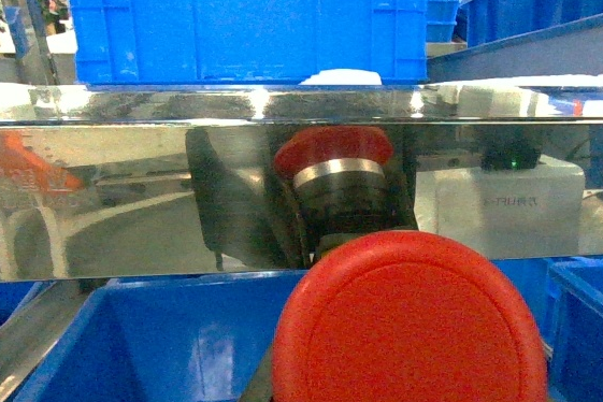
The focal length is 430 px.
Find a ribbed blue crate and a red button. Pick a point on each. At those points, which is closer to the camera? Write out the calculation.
Ribbed blue crate: at (203, 16), depth ≈ 48.3 cm
Red button: at (408, 355), depth ≈ 6.2 cm
Comparison: 6.2 < 48.3
Closer to the camera: red button
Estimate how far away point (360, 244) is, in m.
0.065
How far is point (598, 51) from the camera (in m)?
0.330
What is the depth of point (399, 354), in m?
0.062
